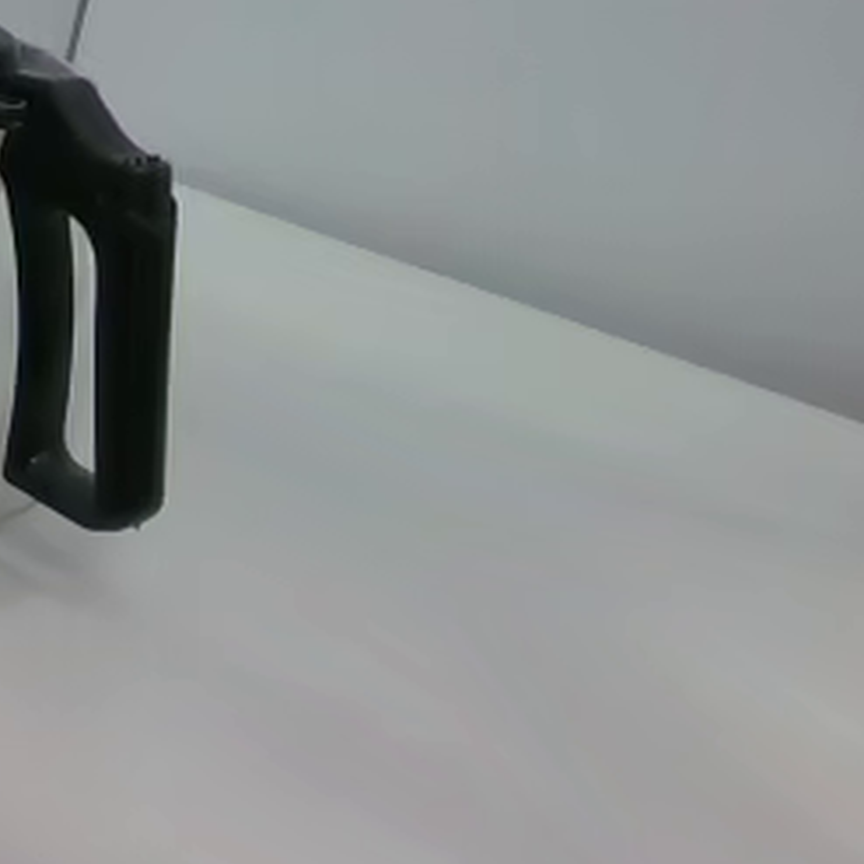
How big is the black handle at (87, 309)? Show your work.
Physical size ≈ 10.7 cm
Edges: (87, 82), (87, 526)
Size in the image = 526 − 82 = 444 px
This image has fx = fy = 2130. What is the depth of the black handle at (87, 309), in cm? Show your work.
Depth = focal length × physical size ÷ size in the image = 2130 × 10.7 ÷ 444 = 51.3 cm
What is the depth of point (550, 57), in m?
0.877
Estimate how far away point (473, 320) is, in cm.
84.3
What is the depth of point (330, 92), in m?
0.908
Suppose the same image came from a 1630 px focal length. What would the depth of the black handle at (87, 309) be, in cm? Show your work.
Depth = focal length × physical size ÷ size in the image = 1630 × 10.7 ÷ 444 = 39.3 cm
